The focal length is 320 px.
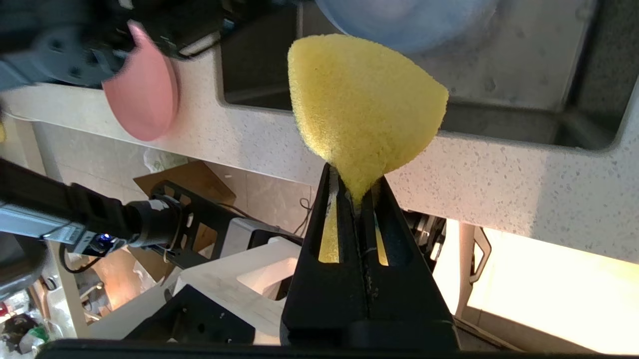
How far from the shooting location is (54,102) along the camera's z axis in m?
0.75

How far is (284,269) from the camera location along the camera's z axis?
48.4cm

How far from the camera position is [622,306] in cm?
105.2

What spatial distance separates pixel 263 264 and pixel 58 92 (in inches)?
26.74

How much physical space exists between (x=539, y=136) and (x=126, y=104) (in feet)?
2.19

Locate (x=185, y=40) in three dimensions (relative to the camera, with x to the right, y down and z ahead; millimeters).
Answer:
(-105, -109, 250)

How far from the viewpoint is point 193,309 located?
0.31 metres

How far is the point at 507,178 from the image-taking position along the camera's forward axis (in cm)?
34.5

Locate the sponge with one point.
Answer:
(364, 99)

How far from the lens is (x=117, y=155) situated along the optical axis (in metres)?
2.18

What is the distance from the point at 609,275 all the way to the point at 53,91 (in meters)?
1.68

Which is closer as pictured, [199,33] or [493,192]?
[199,33]

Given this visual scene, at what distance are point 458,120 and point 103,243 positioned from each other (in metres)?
0.57

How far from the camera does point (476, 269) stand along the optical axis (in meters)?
1.07

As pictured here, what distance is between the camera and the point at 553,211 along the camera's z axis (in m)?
0.33

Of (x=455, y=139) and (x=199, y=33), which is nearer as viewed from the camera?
(x=199, y=33)

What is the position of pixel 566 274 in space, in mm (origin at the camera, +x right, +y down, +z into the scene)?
(851, 329, 1109)

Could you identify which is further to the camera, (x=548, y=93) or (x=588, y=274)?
(x=588, y=274)
